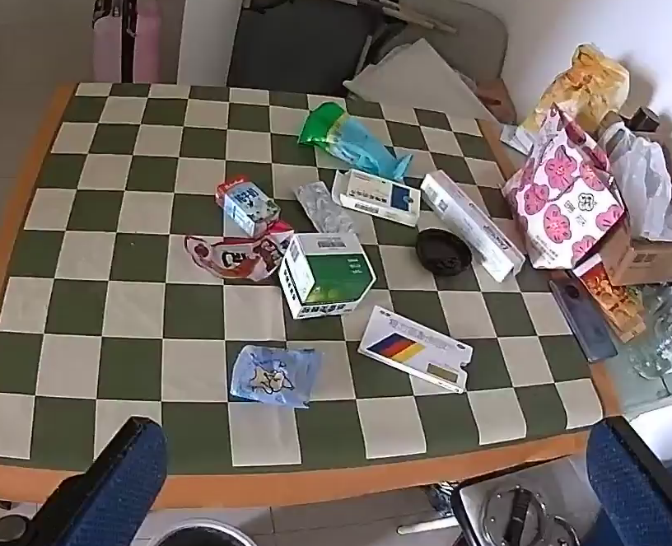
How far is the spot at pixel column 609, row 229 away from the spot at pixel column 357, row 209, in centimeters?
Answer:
about 41.6 cm
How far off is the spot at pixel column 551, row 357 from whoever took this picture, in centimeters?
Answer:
about 69.5 cm
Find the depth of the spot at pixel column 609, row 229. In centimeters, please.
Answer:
about 73.9 cm
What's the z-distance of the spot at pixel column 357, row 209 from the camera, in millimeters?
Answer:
about 768 mm
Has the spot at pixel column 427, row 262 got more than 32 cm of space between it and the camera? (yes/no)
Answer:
yes
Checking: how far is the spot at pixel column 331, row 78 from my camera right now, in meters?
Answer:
about 1.471 m
